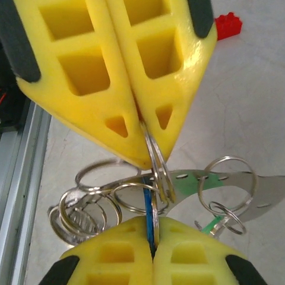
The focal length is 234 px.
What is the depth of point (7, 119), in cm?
31.0
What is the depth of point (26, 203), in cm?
25.8
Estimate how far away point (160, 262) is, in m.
0.060
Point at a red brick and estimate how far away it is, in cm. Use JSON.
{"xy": [228, 23], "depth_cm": 36.2}
